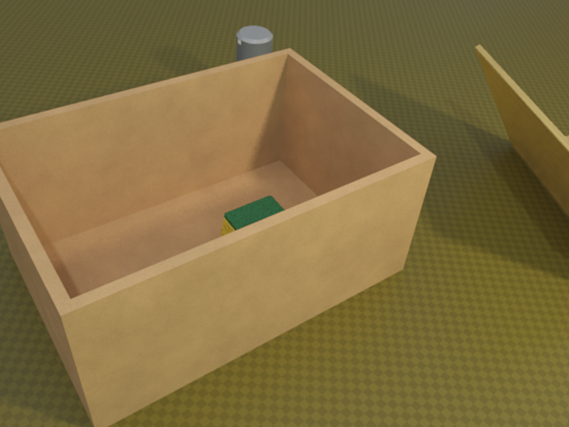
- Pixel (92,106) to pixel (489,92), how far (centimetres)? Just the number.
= 71.1
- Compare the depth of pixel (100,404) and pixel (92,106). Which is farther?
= pixel (92,106)
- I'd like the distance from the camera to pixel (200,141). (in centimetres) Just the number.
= 73.6
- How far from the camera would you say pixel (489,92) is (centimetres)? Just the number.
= 103.6
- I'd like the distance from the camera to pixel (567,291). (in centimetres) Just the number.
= 69.7
